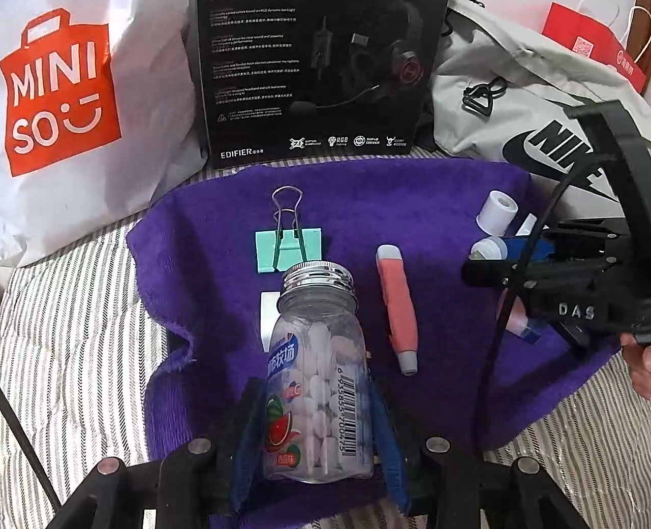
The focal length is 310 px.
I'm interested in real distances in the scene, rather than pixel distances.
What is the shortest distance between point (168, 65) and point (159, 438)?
22.5cm

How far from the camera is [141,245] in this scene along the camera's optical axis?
0.170 m

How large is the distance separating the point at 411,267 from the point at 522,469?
0.537ft

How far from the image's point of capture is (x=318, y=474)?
0.069m

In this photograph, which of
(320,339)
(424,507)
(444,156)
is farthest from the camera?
(444,156)

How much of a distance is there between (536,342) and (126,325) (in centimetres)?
28.2

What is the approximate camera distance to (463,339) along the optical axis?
0.179 metres

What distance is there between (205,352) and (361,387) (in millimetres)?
87

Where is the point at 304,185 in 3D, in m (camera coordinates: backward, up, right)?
(-0.225, 0.058, -0.015)

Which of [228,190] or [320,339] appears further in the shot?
[228,190]

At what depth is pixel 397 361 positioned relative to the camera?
0.545ft

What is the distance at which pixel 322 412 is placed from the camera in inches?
3.18

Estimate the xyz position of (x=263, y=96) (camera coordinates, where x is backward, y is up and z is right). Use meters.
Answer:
(-0.234, 0.144, -0.050)

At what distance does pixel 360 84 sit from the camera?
0.247m

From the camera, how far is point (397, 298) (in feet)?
0.592

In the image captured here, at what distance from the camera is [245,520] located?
0.082 m

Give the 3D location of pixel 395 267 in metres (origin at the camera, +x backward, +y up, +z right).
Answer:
(-0.195, -0.001, 0.044)

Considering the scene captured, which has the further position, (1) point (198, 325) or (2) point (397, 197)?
(2) point (397, 197)

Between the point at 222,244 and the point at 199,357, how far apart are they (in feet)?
0.287

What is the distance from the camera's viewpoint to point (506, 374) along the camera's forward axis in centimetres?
16.5

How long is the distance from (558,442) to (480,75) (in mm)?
337

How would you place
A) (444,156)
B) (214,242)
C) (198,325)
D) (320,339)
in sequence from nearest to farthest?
(320,339)
(198,325)
(214,242)
(444,156)
